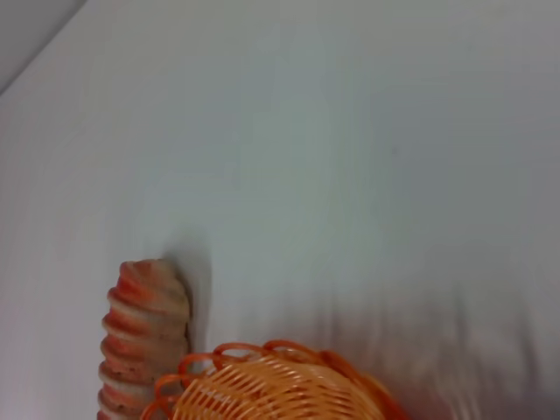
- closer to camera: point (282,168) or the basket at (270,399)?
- The basket at (270,399)
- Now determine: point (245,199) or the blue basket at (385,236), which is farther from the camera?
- There isn't a blue basket in this view.
